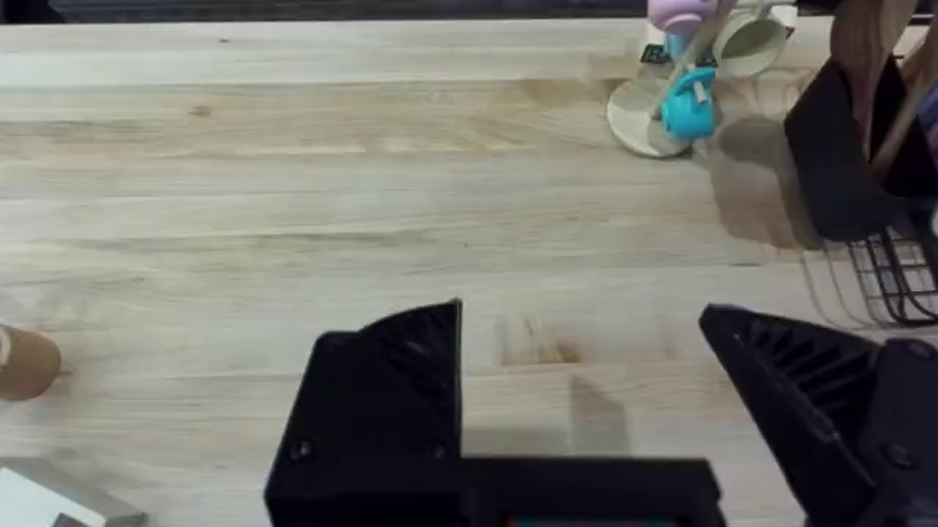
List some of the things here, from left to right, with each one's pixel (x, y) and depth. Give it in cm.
- wooden mug tree: [633, 110], 58.6 cm
- blue mug: [674, 46], 50.7 cm
- blue mug: [683, 117], 50.4 cm
- light green mug: [751, 41], 47.8 cm
- wooden spoon: [865, 34], 39.4 cm
- black utensil holder: [888, 221], 45.5 cm
- black wire dish rack: [896, 271], 52.9 cm
- wooden spoon: [921, 69], 41.8 cm

